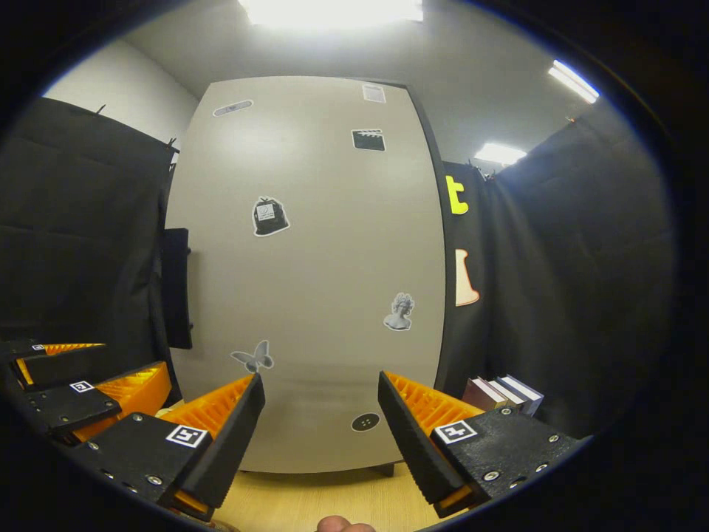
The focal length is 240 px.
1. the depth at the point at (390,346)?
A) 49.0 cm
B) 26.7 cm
B) 26.7 cm
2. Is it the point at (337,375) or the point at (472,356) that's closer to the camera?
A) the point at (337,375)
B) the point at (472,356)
A) the point at (337,375)
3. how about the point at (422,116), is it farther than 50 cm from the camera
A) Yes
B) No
B) No
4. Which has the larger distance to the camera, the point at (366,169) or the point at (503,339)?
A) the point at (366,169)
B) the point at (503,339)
B) the point at (503,339)
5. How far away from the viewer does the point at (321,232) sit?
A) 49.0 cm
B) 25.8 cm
B) 25.8 cm
